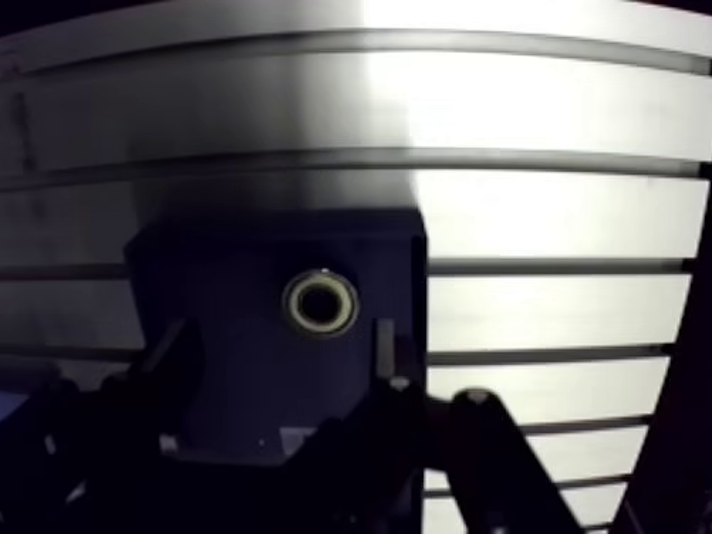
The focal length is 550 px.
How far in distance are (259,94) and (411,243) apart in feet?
0.292

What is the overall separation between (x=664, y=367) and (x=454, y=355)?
4.76 inches

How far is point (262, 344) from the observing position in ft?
0.848

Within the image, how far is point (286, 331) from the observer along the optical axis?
10.04 inches

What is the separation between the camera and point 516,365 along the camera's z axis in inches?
10.43

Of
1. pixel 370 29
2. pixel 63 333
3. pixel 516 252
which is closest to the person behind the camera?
pixel 370 29

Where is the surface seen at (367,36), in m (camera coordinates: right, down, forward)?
(0.004, -0.095, 0.209)

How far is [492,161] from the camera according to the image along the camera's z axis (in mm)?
228

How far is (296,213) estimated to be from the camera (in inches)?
9.17

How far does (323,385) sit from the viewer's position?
0.878ft

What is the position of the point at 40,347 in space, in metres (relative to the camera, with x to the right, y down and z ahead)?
(-0.186, 0.046, 0.279)

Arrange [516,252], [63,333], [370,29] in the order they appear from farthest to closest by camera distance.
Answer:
[63,333] > [516,252] > [370,29]

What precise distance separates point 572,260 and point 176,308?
0.190 metres

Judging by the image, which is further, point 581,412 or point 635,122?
point 581,412

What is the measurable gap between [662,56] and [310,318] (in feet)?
0.657

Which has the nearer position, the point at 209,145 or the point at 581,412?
the point at 209,145

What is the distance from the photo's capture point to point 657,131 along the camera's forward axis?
211mm

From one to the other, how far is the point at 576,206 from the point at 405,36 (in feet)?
0.344

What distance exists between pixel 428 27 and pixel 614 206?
0.115 meters

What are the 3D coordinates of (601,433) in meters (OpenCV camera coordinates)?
(0.142, 0.097, 0.282)

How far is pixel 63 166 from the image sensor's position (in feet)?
0.755

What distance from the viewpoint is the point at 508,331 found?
0.255 meters

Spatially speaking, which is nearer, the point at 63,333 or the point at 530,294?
the point at 530,294
